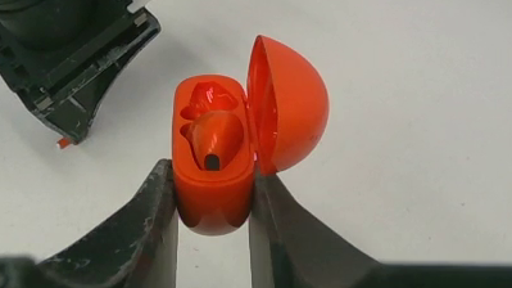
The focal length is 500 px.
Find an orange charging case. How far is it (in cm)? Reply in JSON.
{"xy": [229, 129], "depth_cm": 12.4}
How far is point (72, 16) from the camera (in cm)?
29.1
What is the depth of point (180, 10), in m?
0.510
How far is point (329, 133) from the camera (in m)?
0.403
